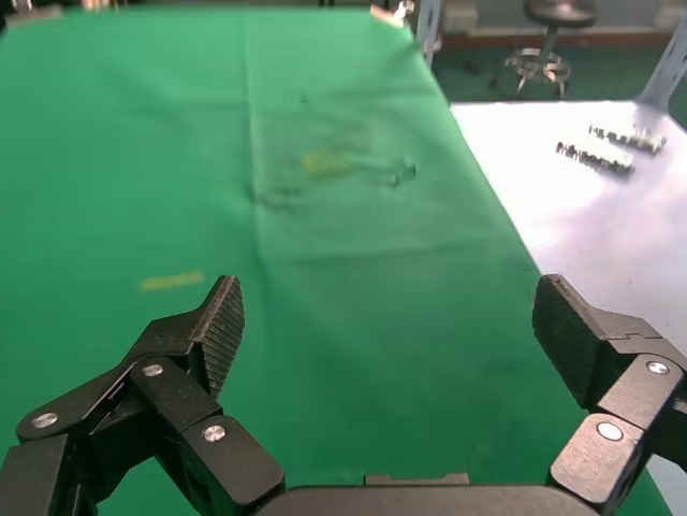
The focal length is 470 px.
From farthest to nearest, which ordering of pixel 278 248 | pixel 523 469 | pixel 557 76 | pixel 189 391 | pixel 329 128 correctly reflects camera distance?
pixel 557 76 → pixel 329 128 → pixel 278 248 → pixel 523 469 → pixel 189 391

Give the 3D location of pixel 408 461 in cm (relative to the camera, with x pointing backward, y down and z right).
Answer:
(-31.1, 13.7, 4.4)

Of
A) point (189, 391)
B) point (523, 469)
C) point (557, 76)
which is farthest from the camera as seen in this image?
point (557, 76)

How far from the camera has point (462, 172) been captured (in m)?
0.525

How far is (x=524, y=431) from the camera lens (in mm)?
326

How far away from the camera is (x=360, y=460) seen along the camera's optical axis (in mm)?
312

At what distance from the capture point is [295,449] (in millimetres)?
315

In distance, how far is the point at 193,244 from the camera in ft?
1.433

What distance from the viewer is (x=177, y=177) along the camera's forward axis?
19.53 inches

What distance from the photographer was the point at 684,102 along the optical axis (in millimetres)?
2260

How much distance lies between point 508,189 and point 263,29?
448 millimetres

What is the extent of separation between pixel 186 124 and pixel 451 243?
341 mm

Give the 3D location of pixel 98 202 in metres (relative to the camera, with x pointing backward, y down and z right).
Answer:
(-0.466, -0.054, -0.239)

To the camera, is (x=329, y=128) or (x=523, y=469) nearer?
(x=523, y=469)

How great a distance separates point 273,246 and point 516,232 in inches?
9.47

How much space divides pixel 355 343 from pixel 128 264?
0.695 ft

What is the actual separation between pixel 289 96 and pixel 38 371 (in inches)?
16.65

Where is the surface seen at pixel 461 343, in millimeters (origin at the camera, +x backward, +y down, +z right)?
(-376, 69, 96)

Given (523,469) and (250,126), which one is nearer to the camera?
(523,469)

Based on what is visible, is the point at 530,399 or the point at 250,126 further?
the point at 250,126

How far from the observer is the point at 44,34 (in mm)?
690

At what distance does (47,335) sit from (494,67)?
2.575 meters

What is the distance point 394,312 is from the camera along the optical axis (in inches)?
15.54
